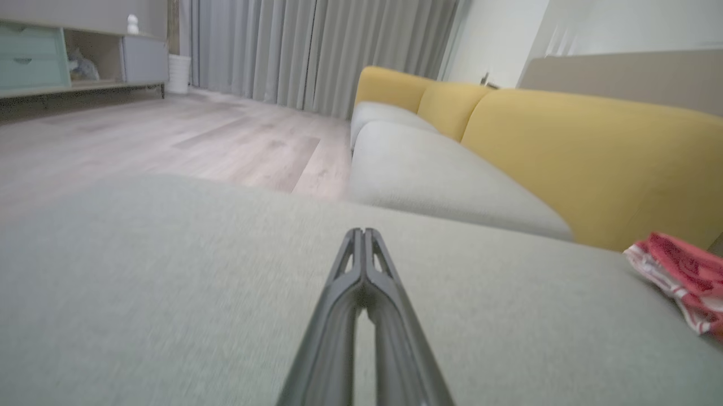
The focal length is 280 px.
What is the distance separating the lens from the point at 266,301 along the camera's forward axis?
217mm

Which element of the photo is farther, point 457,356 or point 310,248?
point 310,248

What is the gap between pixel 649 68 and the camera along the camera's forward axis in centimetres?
91.3

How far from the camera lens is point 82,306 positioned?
0.183m

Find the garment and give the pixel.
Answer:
(680, 265)

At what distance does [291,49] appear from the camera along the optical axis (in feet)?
10.509

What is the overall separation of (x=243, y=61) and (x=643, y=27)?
3535 mm

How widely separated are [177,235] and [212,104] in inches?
114.29

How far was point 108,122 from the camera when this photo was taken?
1.599m

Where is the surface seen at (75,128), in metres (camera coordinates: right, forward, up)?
(-1.532, 1.405, 0.462)

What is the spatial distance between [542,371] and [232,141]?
194.4cm

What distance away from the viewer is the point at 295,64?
3.271 meters

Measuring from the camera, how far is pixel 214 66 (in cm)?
324.5

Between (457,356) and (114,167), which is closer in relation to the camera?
(457,356)

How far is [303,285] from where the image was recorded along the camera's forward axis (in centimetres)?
24.0

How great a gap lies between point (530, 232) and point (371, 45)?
3.284 m

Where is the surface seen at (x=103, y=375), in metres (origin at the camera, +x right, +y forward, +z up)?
(-0.147, 0.148, -0.092)

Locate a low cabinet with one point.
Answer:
(68, 62)

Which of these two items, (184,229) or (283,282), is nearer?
(283,282)
